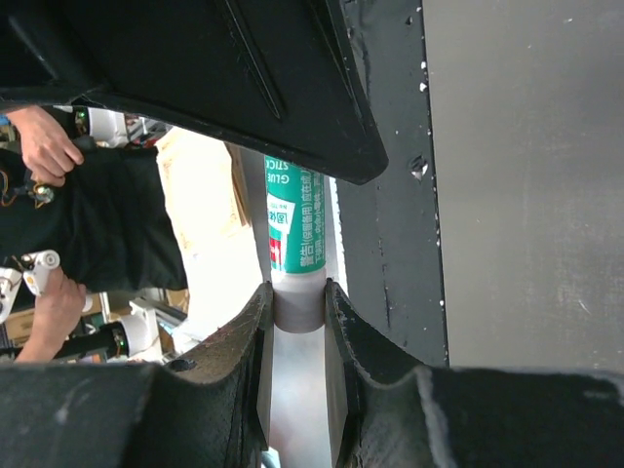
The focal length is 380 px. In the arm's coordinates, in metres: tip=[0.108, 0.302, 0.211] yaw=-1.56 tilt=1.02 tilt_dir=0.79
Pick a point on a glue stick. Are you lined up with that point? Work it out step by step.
Glue stick: pixel (295, 189)
Going straight down, the gripper lands at: (511, 226)
Offset right in the image ≈ 0.014 m (measured parallel to the ground, though from here the point appears left of the landing spot)
Offset up in the image ≈ 0.041 m
Image right, in the arm's axes = (cos(yaw), sin(yaw)) = (cos(-1.56), sin(-1.56)) = (0.011, -1.000)
Image up, in the arm's axes = (-sin(yaw), cos(yaw)) = (1.000, 0.011)
Move = offset right × image right + offset up × image up = 0.014 × (0.011, -1.000) + 0.041 × (1.000, 0.011) = (0.041, -0.014) m
New position = tip + move = (0.108, 0.302) + (0.041, -0.014) = (0.149, 0.288) m
Length of the move = √(0.041² + (-0.014)²) = 0.043 m
Lined up (within 0.02 m)? 0.043 ≥ 0.02, so no
